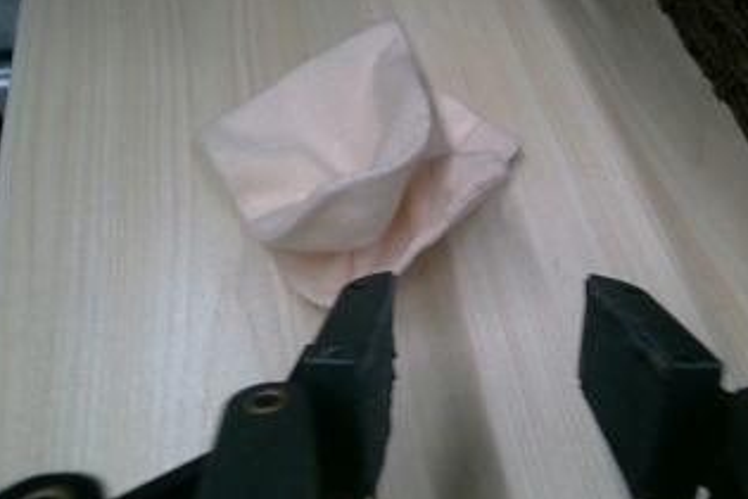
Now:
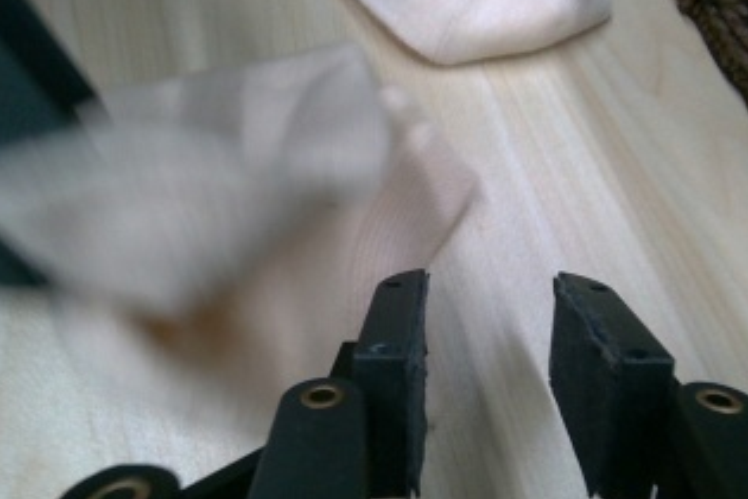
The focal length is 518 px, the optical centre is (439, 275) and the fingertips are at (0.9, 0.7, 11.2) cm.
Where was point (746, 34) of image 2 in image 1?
out of view
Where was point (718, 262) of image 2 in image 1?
[747, 301]
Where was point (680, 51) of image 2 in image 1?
[717, 130]
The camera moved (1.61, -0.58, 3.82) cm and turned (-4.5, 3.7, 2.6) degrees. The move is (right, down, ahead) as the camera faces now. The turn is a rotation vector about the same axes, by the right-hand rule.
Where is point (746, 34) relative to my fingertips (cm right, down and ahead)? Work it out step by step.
In image 1: out of view, so can't triangulate
Depth by eye ~ 14.3 cm
Right of the camera = (x - centre x) * depth / focal length = (746 - 439) * 14.3 / 518 = 8.5 cm
Down from the camera = (y - centre y) * depth / focal length = (34 - 275) * 14.3 / 518 = -6.7 cm
Offset = (right, down, depth) - fingertips = (8.5, -6.7, 14.3) - (0.9, 0.7, 11.2) = (7.6, -7.4, 3.1) cm
Would the fingertips close on that exact spot? no
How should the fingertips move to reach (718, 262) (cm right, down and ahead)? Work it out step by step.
In image 1: (747, 301)
Lens distortion: small, but the shift is too small to rely on once the turn is undone
Depth by eye ~ 13.1 cm
Right of the camera = (x - centre x) * depth / focal length = (718 - 439) * 13.1 / 518 = 7.1 cm
Down from the camera = (y - centre y) * depth / focal length = (262 - 275) * 13.1 / 518 = -0.3 cm
Offset = (right, down, depth) - fingertips = (7.1, -0.3, 13.1) - (0.9, 0.7, 11.2) = (6.2, -1.0, 1.9) cm
Would the fingertips close on that exact spot? no
